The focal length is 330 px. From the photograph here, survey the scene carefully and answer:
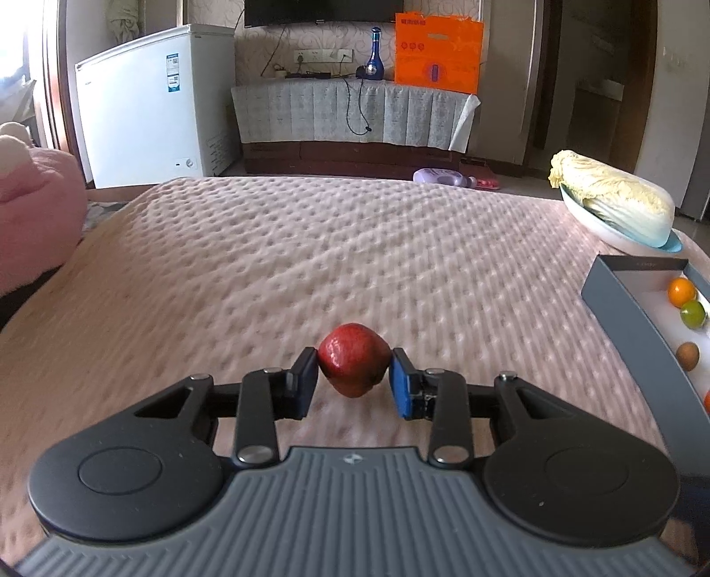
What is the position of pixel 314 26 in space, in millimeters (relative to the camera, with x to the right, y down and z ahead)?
(-236, -1481, 1531)

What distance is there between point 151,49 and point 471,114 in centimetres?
158.6

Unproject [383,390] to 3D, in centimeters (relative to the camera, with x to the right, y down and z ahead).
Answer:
(1.6, 6.1, 17.3)

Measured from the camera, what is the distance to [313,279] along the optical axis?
0.25m

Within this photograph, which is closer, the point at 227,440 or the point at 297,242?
the point at 227,440

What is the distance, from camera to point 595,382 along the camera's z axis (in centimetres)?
17.0

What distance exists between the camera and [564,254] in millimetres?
295

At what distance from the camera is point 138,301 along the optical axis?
218mm

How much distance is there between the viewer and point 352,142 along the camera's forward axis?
61.59 inches

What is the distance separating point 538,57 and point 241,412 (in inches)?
88.83

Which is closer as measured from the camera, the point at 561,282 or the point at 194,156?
the point at 561,282

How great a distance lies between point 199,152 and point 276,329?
1.55m

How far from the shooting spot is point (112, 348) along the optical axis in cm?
17.9

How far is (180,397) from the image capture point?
0.08 metres

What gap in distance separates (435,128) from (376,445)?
1612mm

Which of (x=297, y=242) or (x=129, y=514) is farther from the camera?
(x=297, y=242)

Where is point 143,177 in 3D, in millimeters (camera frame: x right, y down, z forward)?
(-1159, -554, 1490)

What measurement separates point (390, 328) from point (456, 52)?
1547 millimetres

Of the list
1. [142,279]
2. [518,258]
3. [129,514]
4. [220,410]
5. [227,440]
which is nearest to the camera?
[129,514]

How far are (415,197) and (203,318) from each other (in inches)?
10.37

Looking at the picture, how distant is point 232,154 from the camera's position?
179.2cm

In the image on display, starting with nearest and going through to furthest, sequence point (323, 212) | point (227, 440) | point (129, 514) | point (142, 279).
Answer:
point (129, 514), point (227, 440), point (142, 279), point (323, 212)

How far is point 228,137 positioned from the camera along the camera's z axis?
170.0 centimetres
